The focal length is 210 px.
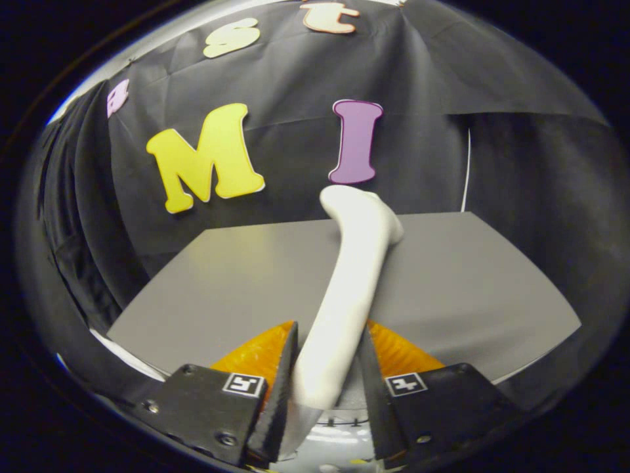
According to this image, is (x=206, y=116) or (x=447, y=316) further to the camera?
(x=206, y=116)

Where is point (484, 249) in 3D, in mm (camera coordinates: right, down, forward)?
(196, 17, 187)

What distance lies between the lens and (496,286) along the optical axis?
0.438 feet

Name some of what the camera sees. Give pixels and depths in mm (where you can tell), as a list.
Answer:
- grey table [470,288]: 142 mm
- garment steamer [348,288]

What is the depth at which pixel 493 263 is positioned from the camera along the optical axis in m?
0.16

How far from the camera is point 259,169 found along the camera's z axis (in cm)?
53.4

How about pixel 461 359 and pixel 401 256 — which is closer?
pixel 461 359

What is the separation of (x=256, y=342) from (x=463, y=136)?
26.68 inches

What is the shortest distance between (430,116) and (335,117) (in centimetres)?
26.7

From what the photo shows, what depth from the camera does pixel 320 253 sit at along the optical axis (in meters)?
0.24

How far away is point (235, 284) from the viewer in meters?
0.21

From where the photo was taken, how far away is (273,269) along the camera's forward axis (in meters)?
0.23

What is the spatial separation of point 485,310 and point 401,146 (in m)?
0.54

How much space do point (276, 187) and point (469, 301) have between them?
537mm

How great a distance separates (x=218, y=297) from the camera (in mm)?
190

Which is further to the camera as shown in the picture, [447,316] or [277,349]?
[447,316]

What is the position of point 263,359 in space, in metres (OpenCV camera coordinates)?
(-0.029, 0.074, 0.092)

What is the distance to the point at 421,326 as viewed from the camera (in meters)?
0.12
